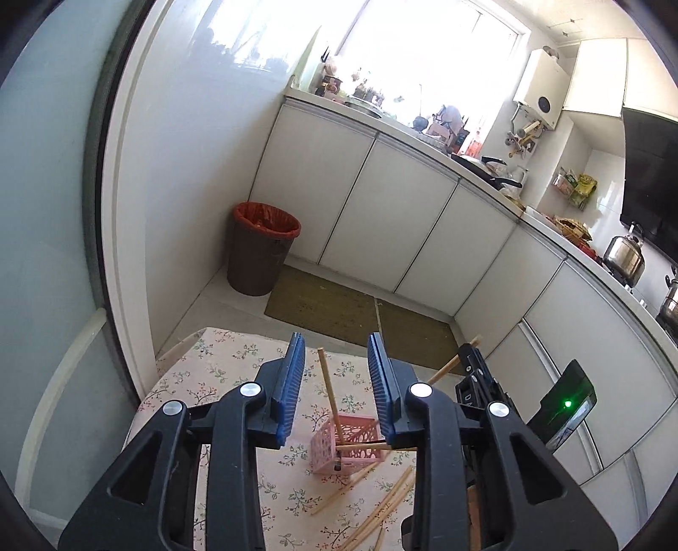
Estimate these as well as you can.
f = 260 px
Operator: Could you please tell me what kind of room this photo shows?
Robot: It shows a kitchen.
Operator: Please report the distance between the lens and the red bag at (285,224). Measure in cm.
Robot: 102.7
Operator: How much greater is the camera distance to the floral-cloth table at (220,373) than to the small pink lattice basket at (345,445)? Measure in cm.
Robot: 11.1
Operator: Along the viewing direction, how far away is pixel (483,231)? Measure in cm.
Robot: 110.5
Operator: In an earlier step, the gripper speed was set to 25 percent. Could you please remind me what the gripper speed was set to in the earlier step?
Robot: The gripper speed was set to 25 percent.
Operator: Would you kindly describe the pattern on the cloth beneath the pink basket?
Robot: The cloth has a floral pattern on a pale background.
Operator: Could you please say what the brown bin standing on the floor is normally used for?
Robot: Holding rubbish
